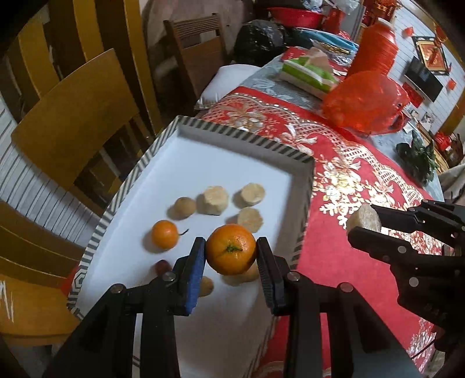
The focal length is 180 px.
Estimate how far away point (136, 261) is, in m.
0.188
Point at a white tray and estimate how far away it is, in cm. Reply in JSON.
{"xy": [221, 340], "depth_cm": 15.2}
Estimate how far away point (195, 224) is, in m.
0.217
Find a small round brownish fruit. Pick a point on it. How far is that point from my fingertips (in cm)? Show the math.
Where the fingertips would meet: at (230, 242), depth ≈ 13.1 cm
Small round brownish fruit: at (184, 205), depth ≈ 20.6 cm
Ahead = object depth − fingertip depth = 20.6 − 13.1 = 7.5 cm
Right of the fingertips ≈ -5.4 cm
Down from the fingertips ≈ -2.3 cm
Total distance = √(ahead² + right² + down²) = √(7.5² + (-5.4)² + (-2.3)²) = 9.5 cm
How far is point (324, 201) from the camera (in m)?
0.246
